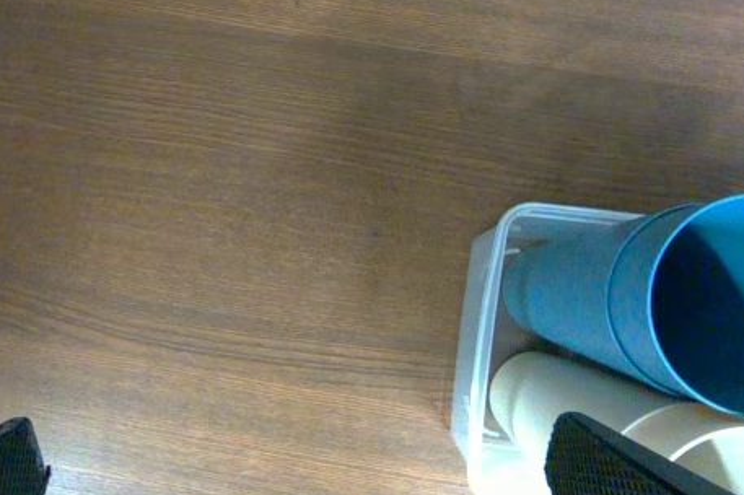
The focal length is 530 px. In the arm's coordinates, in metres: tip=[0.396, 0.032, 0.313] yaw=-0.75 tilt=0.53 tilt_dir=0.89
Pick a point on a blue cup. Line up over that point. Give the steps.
Blue cup: at (702, 319)
Spot straight below the gripper: (316, 330)
Gap right in the picture: about 0.197 m
Gap up in the picture: about 0.016 m
Picture right, in the arm's axes = (cos(yaw), sin(yaw)) = (cos(-0.75), sin(-0.75)) = (0.732, -0.682)
Picture up, in the arm's axes = (-sin(yaw), cos(yaw)) = (0.682, 0.732)
Move = gap right * picture right + gap up * picture up = 0.197 * (0.732, -0.682) + 0.016 * (0.682, 0.732) = (0.155, -0.123) m
Goal = tip + move = (0.396, 0.032) + (0.155, -0.123) = (0.551, -0.091) m
Distance to move = sqrt(0.155^2 + (-0.123)^2) = 0.198 m
Lined up before the move (within 0.02 m)? 0.198 >= 0.02, so no
